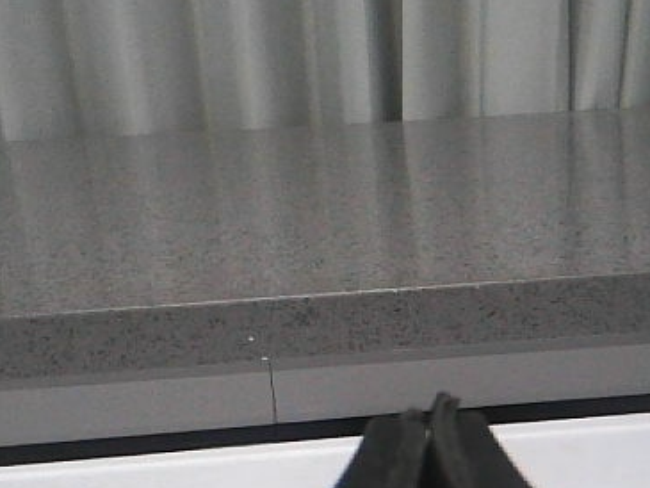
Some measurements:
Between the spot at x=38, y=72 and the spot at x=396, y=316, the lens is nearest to the spot at x=396, y=316.
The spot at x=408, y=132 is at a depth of 1029 millimetres.
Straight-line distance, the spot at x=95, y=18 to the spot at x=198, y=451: 709 millimetres.
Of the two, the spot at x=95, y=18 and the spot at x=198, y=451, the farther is the spot at x=95, y=18.
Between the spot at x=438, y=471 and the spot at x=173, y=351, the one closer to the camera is the spot at x=438, y=471.
